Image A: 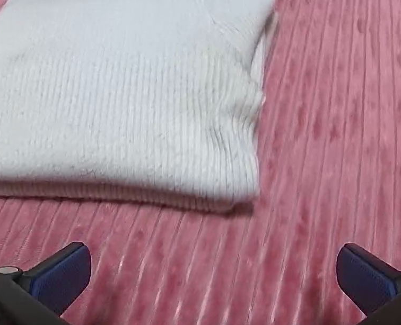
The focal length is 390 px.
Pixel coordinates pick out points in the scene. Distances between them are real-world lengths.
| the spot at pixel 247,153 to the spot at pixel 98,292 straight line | 11.2 centimeters |
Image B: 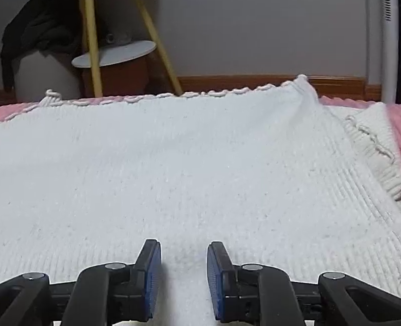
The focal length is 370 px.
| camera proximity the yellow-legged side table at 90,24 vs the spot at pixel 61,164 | The spot at pixel 61,164 |
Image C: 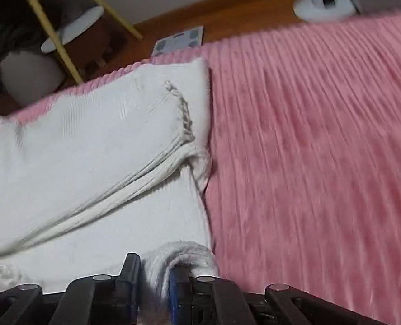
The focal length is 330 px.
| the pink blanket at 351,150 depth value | 22.3 centimeters |
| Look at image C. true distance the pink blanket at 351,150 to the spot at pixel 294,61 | 13.1 centimeters |
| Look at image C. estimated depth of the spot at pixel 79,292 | 8.2 centimeters |
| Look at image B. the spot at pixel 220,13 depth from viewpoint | 162.8 centimeters |
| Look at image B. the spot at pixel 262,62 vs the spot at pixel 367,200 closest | The spot at pixel 367,200 |
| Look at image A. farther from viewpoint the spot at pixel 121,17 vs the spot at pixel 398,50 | The spot at pixel 398,50 |
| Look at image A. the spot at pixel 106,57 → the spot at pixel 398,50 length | 24.9 centimeters |
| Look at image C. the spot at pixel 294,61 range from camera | 31.8 centimeters |
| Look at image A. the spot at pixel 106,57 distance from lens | 24.4 centimeters |
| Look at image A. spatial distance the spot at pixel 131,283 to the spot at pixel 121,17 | 18.0 centimeters |
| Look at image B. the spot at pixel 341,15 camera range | 146.8 centimeters |
